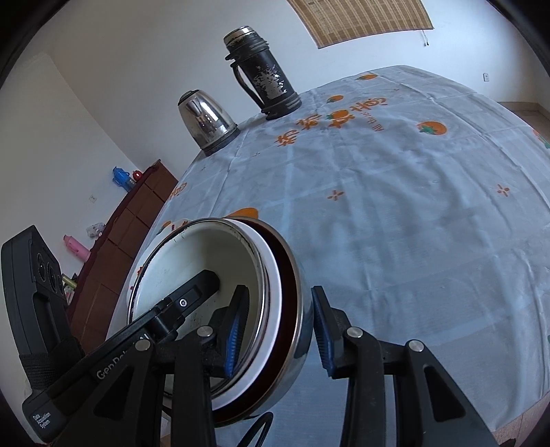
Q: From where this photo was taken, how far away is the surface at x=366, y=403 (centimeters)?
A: Somewhere near 4.1 cm.
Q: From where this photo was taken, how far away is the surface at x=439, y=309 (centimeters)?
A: Somewhere near 12.0 cm.
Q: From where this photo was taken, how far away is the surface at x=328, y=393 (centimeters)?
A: Somewhere near 12.5 cm.
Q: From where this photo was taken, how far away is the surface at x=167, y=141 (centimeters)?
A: Somewhere near 203.7 cm.
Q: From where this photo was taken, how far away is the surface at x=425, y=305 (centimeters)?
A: Somewhere near 12.9 cm.
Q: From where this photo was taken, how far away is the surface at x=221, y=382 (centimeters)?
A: Somewhere near 7.3 cm.
